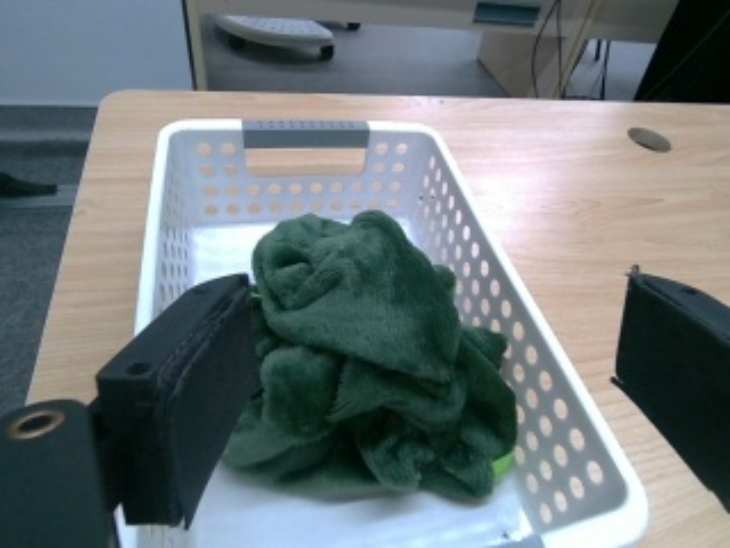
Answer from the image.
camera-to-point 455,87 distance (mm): 1884
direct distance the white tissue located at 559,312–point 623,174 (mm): Not in view
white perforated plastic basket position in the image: 541,348
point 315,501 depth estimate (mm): 227
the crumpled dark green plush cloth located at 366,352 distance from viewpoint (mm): 190
